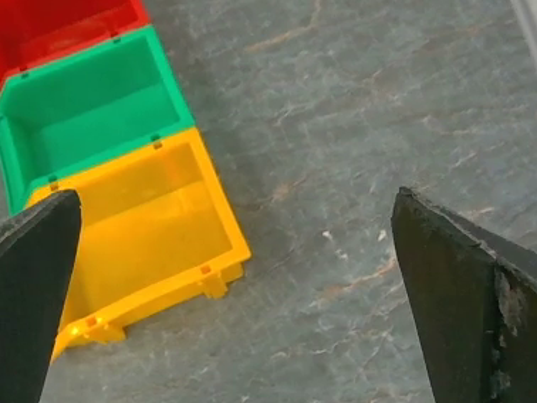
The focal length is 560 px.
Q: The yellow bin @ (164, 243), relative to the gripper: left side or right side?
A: Left.
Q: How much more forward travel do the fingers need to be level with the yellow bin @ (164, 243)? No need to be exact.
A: Still 16 cm.
